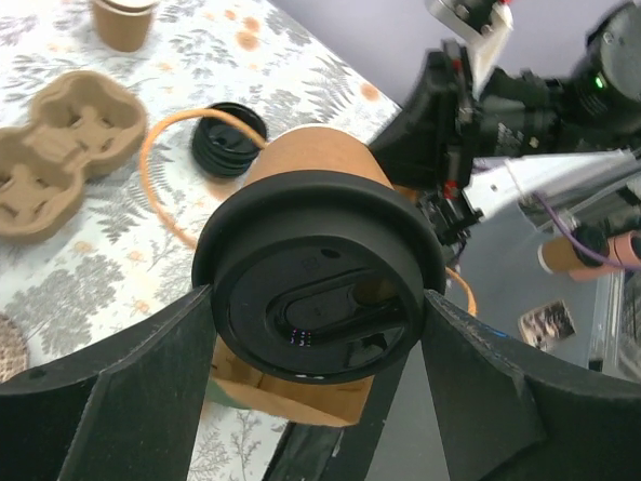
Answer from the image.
- More than 79cm between the camera and point column 428, row 402?
1. Yes 2. No
- 2
- Pick the nearer of point column 329, row 159 and point column 259, row 469.
1. point column 259, row 469 2. point column 329, row 159
- 2
- Less than 70cm from the camera: is that where point column 155, row 306 is?
1. No 2. Yes
- 2
- which is deeper point column 391, row 373 or point column 532, row 122
1. point column 391, row 373 2. point column 532, row 122
- 1
- What is the distance between point column 363, row 139 and point column 329, row 159, measured point to point?
1. 62.1cm 2. 92.3cm
- 1
